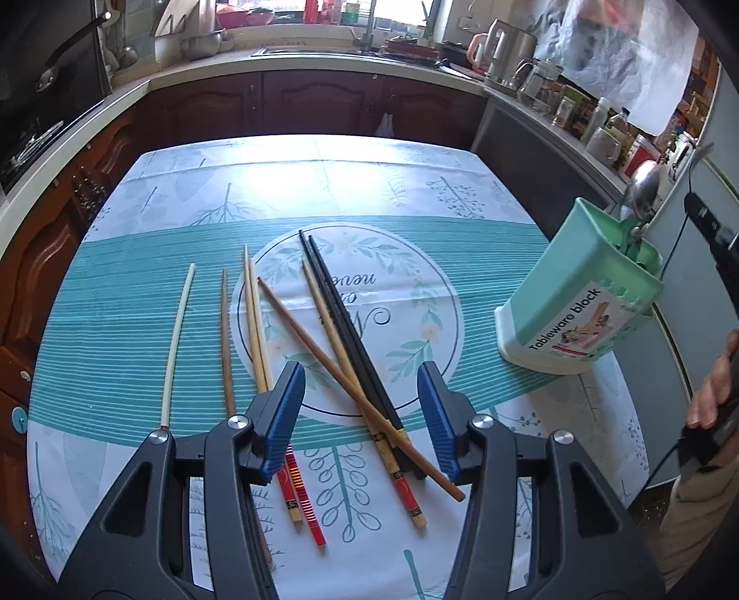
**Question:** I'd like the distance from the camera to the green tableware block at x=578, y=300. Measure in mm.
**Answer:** 157 mm

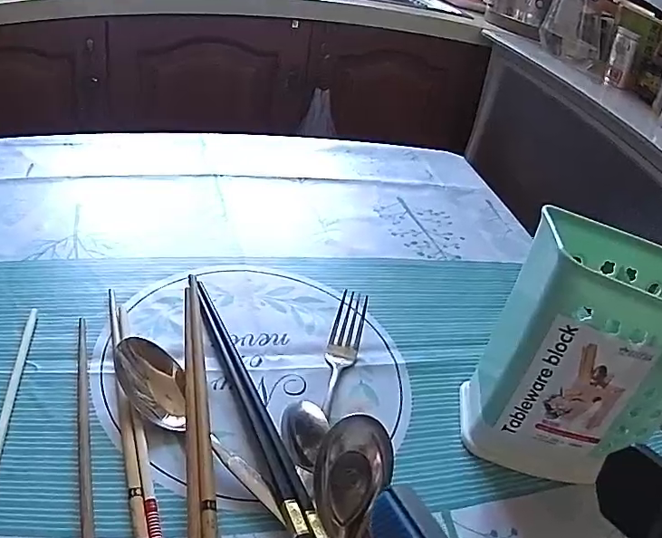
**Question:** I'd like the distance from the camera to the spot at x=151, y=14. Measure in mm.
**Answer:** 850 mm

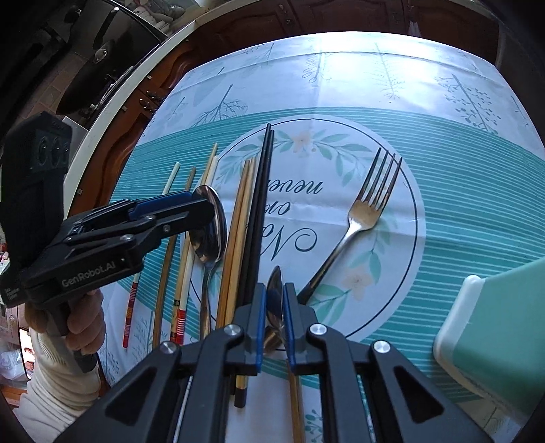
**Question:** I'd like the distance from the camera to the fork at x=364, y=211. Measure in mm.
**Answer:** 133 mm

